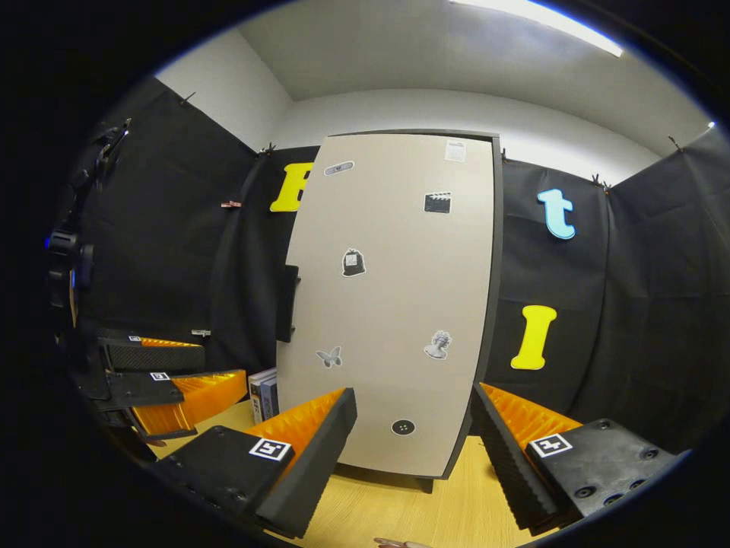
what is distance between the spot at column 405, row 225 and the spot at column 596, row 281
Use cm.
~88.6 cm.
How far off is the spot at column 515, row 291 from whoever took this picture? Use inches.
~30.0 in.
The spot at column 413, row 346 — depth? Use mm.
~337 mm.
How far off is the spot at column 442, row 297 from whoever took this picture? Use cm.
~33.2 cm.
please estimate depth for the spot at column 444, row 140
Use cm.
~37.3 cm.
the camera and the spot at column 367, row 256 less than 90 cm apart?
Yes.
